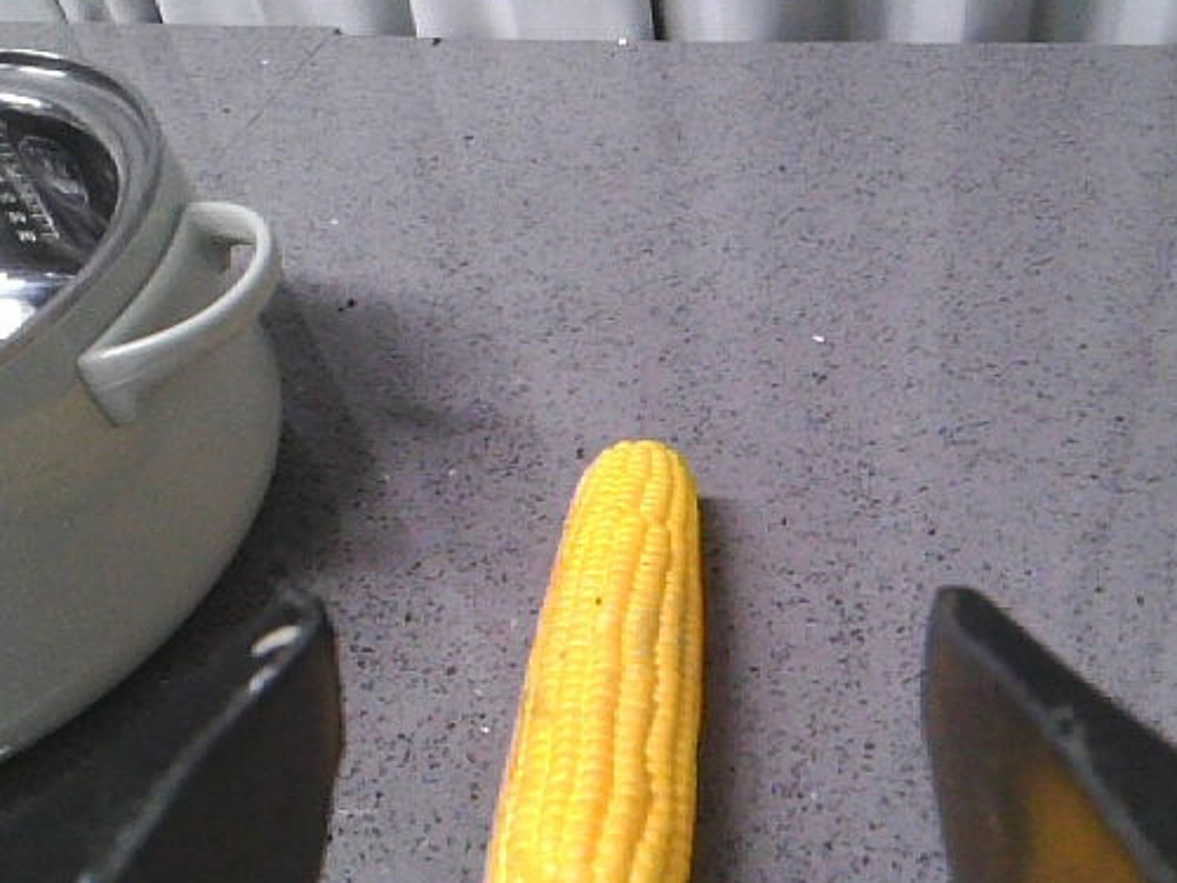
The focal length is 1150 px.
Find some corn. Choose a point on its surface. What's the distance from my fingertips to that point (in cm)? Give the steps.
Where the fingertips would meet: pixel (637, 670), depth ≈ 11.7 cm
Corn: pixel (592, 834), depth ≈ 26.7 cm
Forward = object depth - fingertip depth = 26.7 - 11.7 = 15.0 cm
Right of the fingertips ≈ -1.0 cm
Down from the fingertips ≈ 7.8 cm
Total distance = √(forward² + right² + down²) = √(15.0² + (-1.0)² + 7.8²) = 16.9 cm
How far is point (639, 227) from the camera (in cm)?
53.0
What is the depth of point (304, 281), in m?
0.53
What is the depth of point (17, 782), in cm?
34.8
